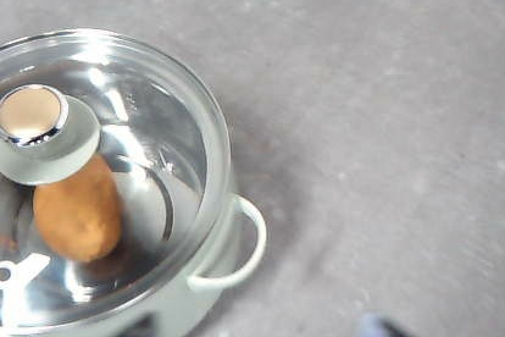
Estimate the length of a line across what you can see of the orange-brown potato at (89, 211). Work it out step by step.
True span ≈ 6.4 cm
Edge pixels: (41, 238), (118, 196)
Apparent span = √((118 − 41)² + (238 − 196)²) = 88 px
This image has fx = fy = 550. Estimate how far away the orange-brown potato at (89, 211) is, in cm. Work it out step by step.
Depth = focal length × true span / apparent span = 550 × 6.4 / 88 = 40.0 cm
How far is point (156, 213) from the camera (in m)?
0.49
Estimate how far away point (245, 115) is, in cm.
57.0
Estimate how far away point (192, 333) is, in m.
0.47
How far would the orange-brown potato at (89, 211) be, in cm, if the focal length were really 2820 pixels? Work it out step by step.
Depth = focal length × true span / apparent span = 2820 × 6.4 / 88 = 205.1 cm
